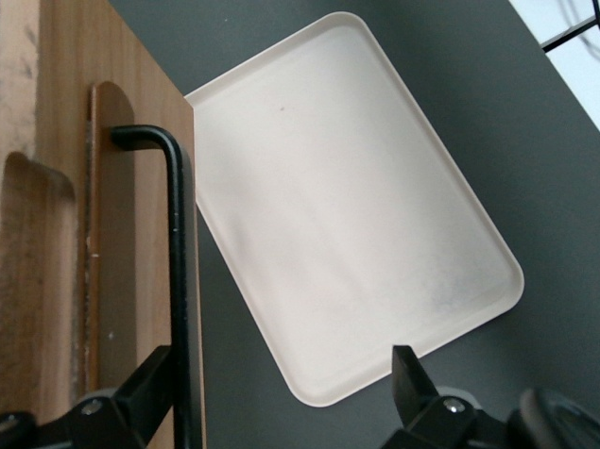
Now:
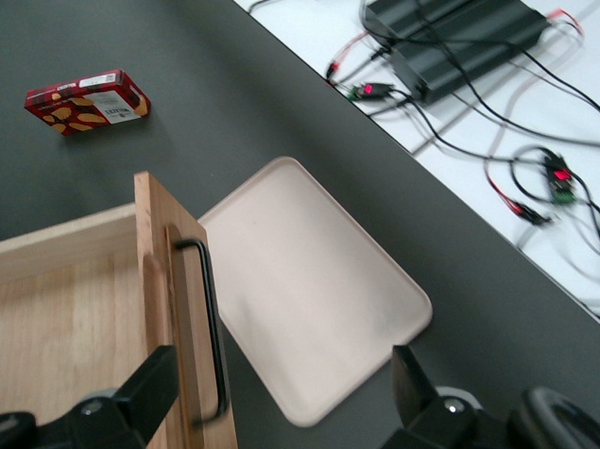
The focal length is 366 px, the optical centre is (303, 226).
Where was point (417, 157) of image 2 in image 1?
[550, 53]
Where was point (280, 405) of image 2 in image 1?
[283, 373]
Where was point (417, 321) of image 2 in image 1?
[495, 300]
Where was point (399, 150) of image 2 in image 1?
[525, 38]
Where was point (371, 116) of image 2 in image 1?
out of view
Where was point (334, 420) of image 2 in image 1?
[353, 406]
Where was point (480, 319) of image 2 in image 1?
[584, 315]
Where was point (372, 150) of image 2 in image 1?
[484, 30]
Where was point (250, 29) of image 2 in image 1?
out of view
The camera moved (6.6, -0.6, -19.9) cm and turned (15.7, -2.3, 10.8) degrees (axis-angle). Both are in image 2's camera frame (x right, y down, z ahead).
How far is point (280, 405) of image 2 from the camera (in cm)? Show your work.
Match in image 1: (283, 373)
Lens distortion: small
Without the rotation = (283, 373) rotated by (-15.7, 2.3, -10.8) degrees = (339, 507)
Shift in y = 507 - 405 = 102 px
Pixels from centre = 507 - 226 = 281 px
Depth = (focal length * move down - pixels from centre * move ahead) / shift = (366 * (-0.6) - 281 * (-19.9)) / 102 = (-219.6 - (-5591.9)) / 102 = 5372.3 / 102 = 52.7 cm
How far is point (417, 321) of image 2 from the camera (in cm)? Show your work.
Match in image 1: (495, 300)
Lens distortion: small
Without the rotation = (495, 300) rotated by (-15.7, 2.3, -10.8) degrees = (554, 371)
Shift in x = 554 - 417 = 137 px
Pixels from centre = 554 - 303 = 251 px
Depth = (focal length * move right - pixels from centre * move ahead) / shift = (366 * 6.6 - 251 * (-19.9)) / 137 = (2415.6 - (-4994.9)) / 137 = 7410.5 / 137 = 54.1 cm
